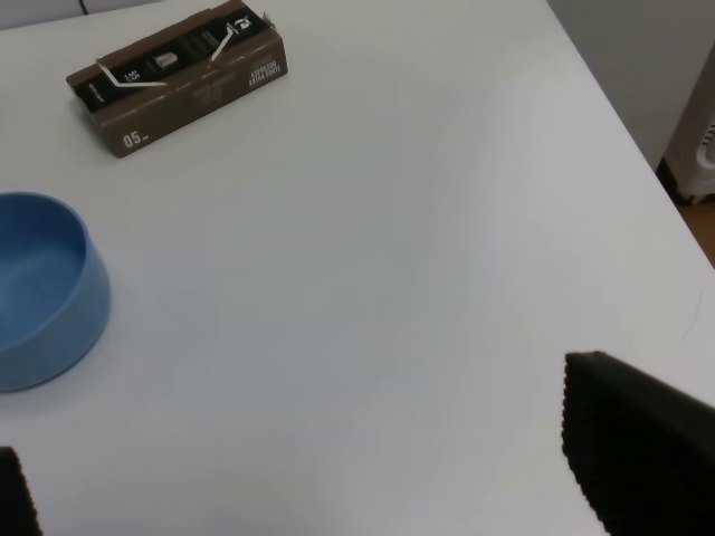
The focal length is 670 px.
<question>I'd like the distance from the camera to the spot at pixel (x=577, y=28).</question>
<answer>It's about 735mm away.</answer>
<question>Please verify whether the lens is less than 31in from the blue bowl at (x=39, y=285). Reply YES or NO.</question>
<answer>YES</answer>
